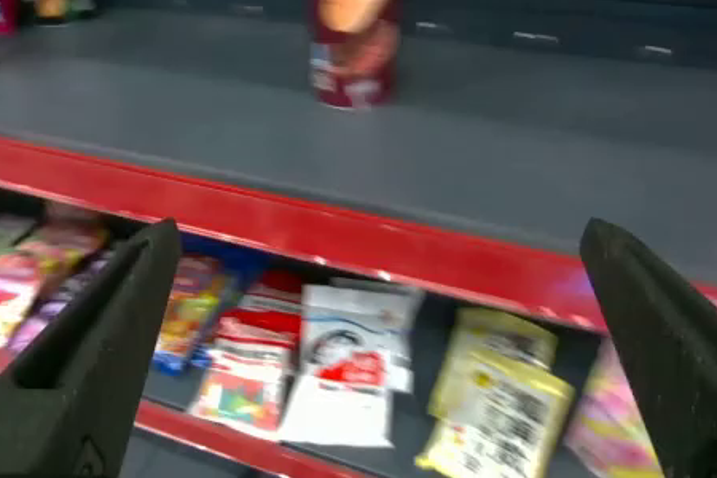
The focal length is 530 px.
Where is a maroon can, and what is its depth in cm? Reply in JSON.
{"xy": [352, 40], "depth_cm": 38.7}
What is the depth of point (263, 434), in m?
0.663
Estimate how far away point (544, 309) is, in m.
0.316
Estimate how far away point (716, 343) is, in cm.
8.9
